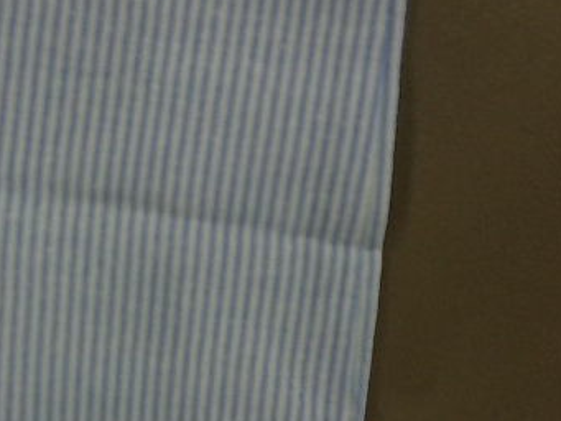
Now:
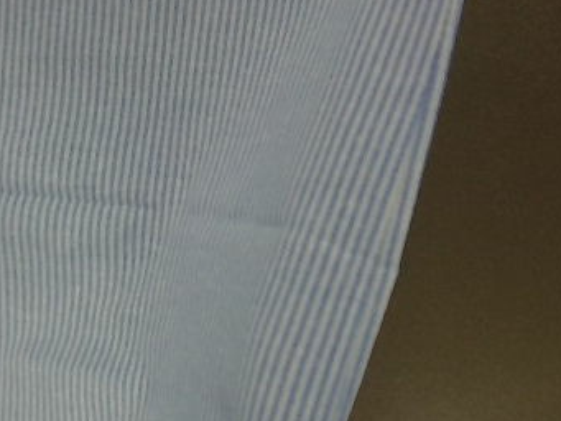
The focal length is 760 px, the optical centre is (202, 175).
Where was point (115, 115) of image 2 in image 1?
out of view
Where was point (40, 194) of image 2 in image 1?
out of view
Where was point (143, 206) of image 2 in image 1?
out of view
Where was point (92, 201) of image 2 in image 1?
out of view
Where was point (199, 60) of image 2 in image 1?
out of view
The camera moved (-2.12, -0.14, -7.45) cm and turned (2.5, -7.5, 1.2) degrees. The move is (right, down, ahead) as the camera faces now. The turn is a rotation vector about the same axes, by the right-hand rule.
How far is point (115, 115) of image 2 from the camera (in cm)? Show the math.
In image 1: out of view, so can't triangulate
Depth ~ 21.9 cm
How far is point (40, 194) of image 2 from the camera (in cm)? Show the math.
In image 1: out of view, so can't triangulate
Depth ~ 22.6 cm
